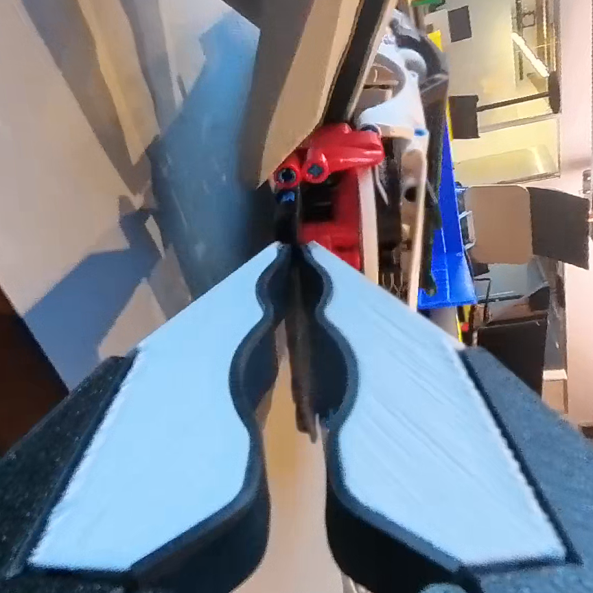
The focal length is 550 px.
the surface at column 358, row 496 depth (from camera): 7.1 centimeters
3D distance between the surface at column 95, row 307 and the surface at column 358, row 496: 8.9 centimeters
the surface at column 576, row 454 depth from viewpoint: 7.7 centimeters
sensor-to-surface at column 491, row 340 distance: 92.7 centimeters
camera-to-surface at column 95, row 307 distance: 13.6 centimeters
